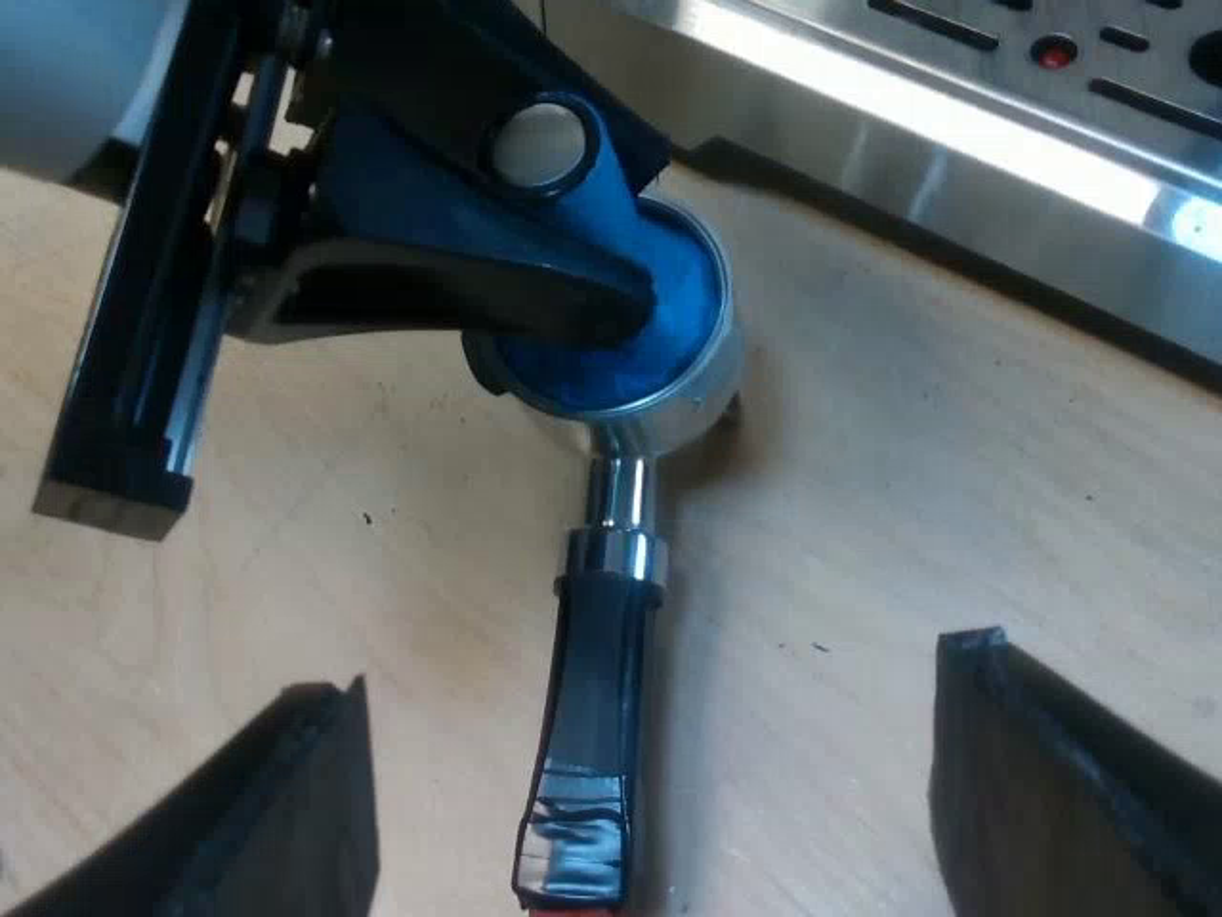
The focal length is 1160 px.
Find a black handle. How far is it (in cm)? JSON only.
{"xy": [575, 835], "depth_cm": 24.4}
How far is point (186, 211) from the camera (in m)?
0.176
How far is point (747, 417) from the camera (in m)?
0.315
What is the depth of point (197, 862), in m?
0.077
